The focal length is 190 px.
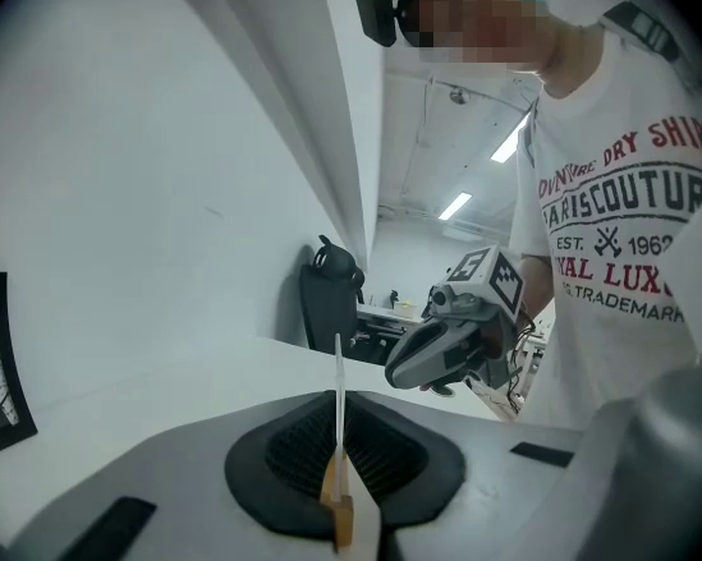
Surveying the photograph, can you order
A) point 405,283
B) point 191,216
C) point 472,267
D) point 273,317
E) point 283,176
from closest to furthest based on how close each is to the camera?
point 472,267, point 191,216, point 283,176, point 273,317, point 405,283

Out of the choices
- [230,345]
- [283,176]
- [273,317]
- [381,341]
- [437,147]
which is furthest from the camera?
[437,147]

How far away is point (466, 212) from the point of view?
4148 millimetres

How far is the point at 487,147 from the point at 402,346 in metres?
3.423

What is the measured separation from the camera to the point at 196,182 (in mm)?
252

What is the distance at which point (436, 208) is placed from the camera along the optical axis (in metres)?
4.286

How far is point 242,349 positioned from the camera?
395 millimetres

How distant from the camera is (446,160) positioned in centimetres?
274.0

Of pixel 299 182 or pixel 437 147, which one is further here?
pixel 437 147

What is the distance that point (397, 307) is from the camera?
6.775 feet

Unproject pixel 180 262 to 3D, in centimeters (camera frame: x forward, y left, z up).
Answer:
(25.2, 27.6, 3.5)

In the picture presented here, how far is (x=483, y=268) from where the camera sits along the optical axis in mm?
182

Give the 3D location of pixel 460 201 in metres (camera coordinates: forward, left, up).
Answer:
(3.229, -2.011, 1.471)

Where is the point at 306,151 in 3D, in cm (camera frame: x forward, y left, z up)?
(63.6, 15.6, 47.7)

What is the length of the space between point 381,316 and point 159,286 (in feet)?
5.604

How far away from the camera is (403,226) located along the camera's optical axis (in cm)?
482.9

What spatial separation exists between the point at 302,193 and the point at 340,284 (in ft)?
1.726

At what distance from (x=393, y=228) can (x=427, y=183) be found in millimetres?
1556

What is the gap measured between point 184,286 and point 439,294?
0.391m

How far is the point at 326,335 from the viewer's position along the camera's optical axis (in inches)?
31.34

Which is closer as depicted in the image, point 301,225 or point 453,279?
point 453,279

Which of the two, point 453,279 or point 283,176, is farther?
point 283,176

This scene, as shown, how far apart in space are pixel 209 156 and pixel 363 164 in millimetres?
864
